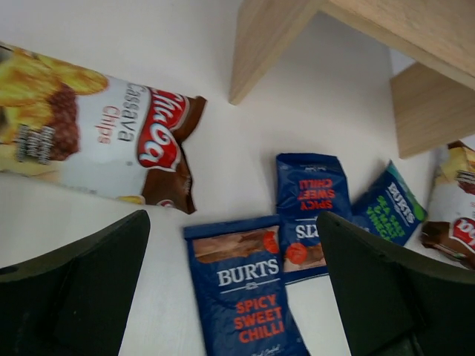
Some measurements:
The gap between the jaw tips and the blue bag near (388, 211) is about 434 mm.
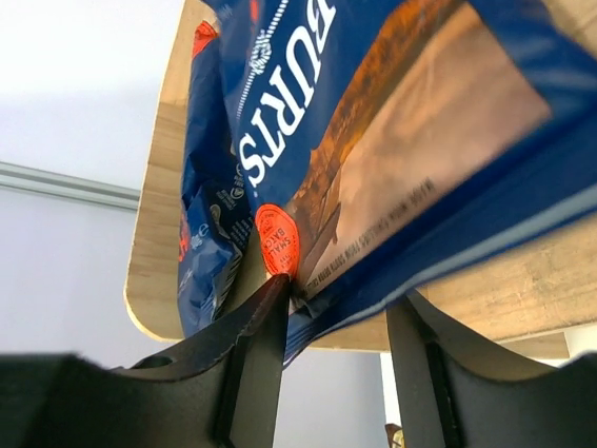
The gap between the jaw tips and the bag near (216, 221) is about 67 mm.
